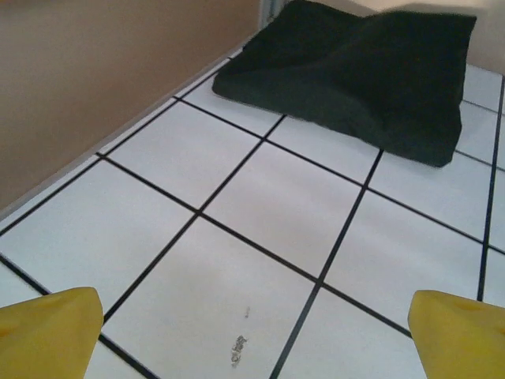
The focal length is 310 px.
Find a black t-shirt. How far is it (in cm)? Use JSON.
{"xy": [355, 71], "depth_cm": 30.1}
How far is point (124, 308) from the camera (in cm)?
18.8
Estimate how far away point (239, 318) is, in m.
0.190
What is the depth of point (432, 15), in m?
0.364
